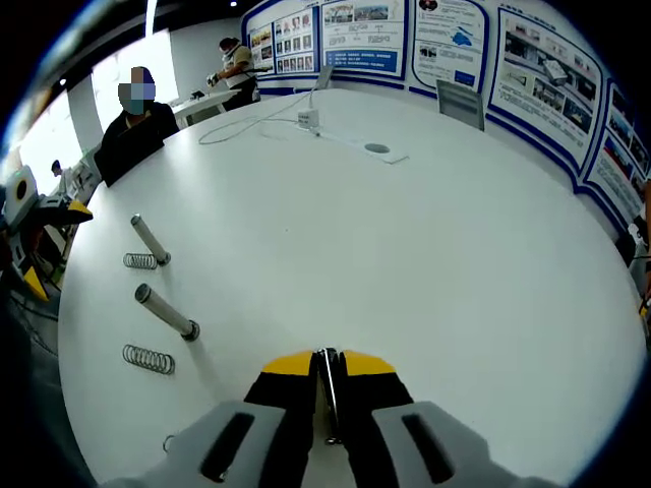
The image puts the surface at (292,265) at a depth of 16.7 centimeters.
In the real scene, the surface at (292,265) and the thin metal rod @ (331,394) are separated by 10.1 centimeters, point to point.
Judging by eye, the thin metal rod @ (331,394) is 9.5 centimeters from the camera.
The surface at (355,334) lies at a distance from the surface at (233,338) of about 8.2 centimeters.
The distance from the camera to the surface at (355,334) is 13.0 centimeters.
